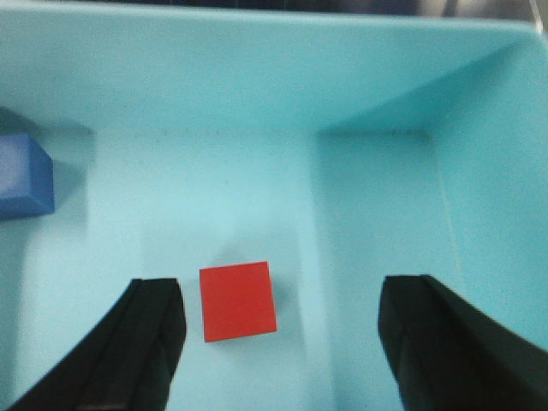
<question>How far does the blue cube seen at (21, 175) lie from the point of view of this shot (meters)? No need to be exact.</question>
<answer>0.22 m</answer>
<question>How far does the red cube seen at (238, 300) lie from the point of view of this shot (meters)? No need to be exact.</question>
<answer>0.21 m</answer>
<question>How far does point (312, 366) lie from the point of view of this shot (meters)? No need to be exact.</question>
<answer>0.24 m</answer>
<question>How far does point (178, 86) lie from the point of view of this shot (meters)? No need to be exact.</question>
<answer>0.23 m</answer>
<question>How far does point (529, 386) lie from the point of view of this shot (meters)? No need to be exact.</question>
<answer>0.07 m</answer>
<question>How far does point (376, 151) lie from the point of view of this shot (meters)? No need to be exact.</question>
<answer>0.29 m</answer>
